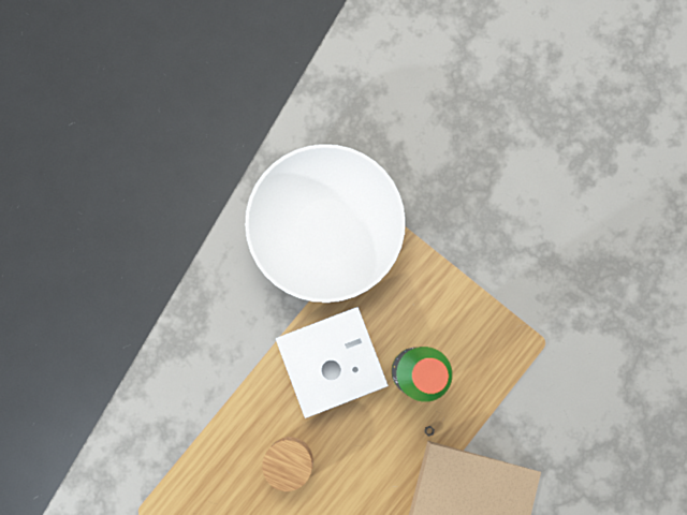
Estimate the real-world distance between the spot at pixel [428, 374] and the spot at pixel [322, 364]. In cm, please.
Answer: 16 centimeters.
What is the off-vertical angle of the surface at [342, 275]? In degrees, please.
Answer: 48 degrees.
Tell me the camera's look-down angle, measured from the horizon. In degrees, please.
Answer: 83 degrees.
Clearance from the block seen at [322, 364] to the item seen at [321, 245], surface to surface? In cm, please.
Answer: 2 centimeters.
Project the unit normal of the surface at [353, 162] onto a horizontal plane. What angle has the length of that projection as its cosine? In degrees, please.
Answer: 26 degrees.
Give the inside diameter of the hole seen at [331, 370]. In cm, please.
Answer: 2 centimeters.
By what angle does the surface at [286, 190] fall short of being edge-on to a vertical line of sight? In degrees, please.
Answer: 43 degrees.
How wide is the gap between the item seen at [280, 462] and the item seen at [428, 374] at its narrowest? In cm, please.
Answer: 11 centimeters.
